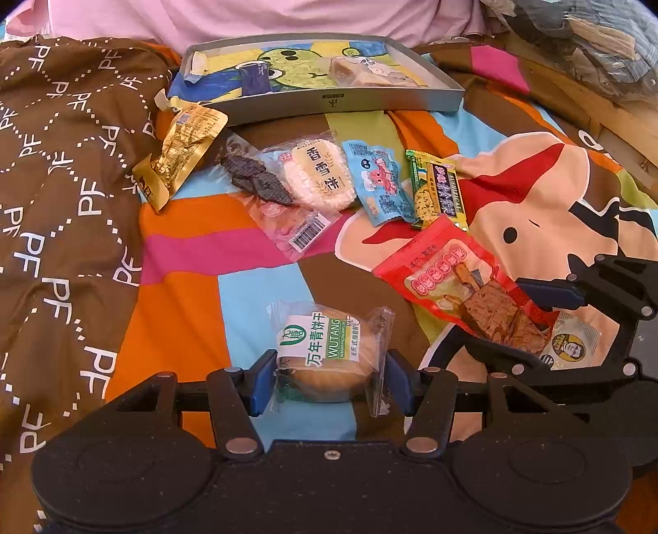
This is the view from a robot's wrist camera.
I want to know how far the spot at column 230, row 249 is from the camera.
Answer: 22.5 cm
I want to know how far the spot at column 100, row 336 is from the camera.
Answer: 14.7 cm
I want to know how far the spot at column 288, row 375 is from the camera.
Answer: 13.1 cm
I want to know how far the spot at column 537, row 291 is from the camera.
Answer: 17.3 cm
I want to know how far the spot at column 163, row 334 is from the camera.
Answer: 16.7 cm
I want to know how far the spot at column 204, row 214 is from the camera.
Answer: 23.4 cm
